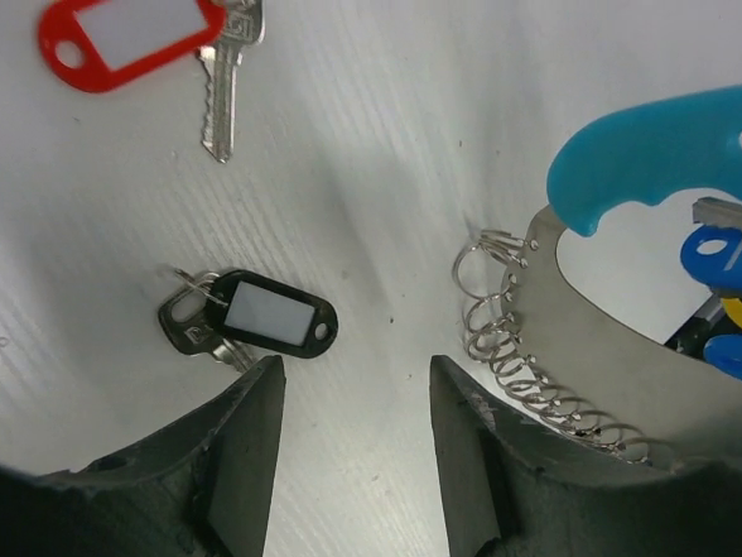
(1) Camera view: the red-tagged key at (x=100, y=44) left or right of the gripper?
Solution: left
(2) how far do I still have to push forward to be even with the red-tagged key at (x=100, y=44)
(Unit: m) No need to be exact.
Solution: 0.05
